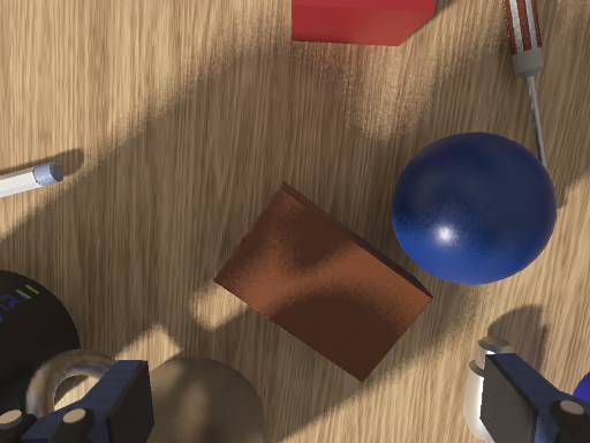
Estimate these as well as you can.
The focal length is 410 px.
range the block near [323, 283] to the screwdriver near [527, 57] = 12.1 centimeters
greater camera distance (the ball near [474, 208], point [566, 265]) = point [566, 265]
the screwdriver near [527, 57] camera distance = 16.3 centimeters
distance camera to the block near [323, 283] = 16.2 centimeters
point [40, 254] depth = 18.8 centimeters
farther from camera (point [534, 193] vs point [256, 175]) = point [256, 175]
